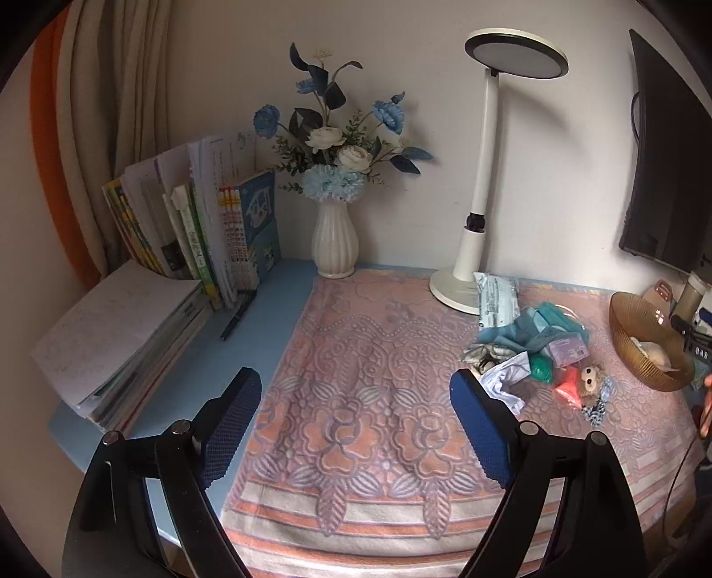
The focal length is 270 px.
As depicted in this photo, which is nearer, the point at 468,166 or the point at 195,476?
the point at 195,476

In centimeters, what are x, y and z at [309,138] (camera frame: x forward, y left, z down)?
(38.0, 6.9, -25.2)

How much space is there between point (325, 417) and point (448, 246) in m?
0.426

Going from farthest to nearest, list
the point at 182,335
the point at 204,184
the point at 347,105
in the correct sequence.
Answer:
1. the point at 347,105
2. the point at 182,335
3. the point at 204,184

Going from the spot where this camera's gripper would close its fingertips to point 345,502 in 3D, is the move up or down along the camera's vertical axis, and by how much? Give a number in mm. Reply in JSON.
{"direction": "down", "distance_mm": 154}

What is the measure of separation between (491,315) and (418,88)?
1.358ft

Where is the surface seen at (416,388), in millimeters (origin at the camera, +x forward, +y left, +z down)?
(312, -77, 111)

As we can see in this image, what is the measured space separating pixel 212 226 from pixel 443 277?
16.45 inches

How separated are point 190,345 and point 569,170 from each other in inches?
31.33

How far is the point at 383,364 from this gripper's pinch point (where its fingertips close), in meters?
0.222

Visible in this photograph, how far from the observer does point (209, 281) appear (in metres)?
0.422

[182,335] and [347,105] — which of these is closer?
[182,335]

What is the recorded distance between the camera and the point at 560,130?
0.352 m

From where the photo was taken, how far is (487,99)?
32.9 cm

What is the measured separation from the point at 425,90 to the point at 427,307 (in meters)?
0.394

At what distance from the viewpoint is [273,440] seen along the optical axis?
0.248 meters

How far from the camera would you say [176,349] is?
350 millimetres

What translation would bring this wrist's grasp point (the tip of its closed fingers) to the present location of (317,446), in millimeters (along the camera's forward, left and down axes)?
(117, 35, 117)

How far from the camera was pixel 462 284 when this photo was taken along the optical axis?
0.480 metres

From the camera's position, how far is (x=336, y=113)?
40.0 centimetres

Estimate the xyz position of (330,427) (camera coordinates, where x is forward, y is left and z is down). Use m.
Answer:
(0.266, 0.024, 0.138)

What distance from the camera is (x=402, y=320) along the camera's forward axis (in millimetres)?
413

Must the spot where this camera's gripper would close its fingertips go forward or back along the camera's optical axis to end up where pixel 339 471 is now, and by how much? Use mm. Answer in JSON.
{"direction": "forward", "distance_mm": 95}

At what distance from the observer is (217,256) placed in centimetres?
40.8

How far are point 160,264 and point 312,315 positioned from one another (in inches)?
11.96

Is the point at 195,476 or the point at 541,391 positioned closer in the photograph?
the point at 195,476

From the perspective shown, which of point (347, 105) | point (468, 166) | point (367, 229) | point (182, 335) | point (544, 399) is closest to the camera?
point (544, 399)
